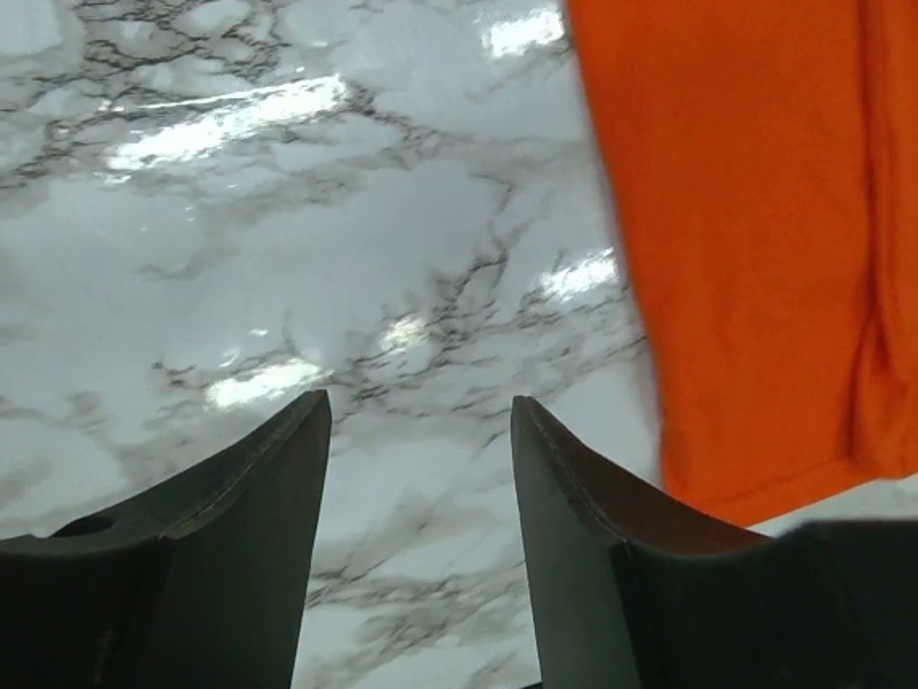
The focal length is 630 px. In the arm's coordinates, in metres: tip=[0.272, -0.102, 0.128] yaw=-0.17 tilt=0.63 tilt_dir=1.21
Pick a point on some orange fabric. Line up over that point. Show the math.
Orange fabric: pixel (770, 74)
Spot straight below the gripper: (390, 308)
Offset right in the image ≈ 0.151 m
Offset up in the image ≈ 0.092 m
Image right, in the arm's axes = (cos(yaw), sin(yaw)) = (cos(-0.17), sin(-0.17)) = (0.986, -0.169)
Image up, in the arm's axes = (-sin(yaw), cos(yaw)) = (0.169, 0.986)
Move = offset right · image right + offset up · image up = 0.151 · (0.986, -0.169) + 0.092 · (0.169, 0.986) = (0.164, 0.065) m
Target = tip + move = (0.272, -0.102) + (0.164, 0.065) = (0.436, -0.037) m
Length of the move = √(0.164² + 0.065²) = 0.176 m
Lined up to begin with (within 0.02 m)? 0.176 ≥ 0.02, so no
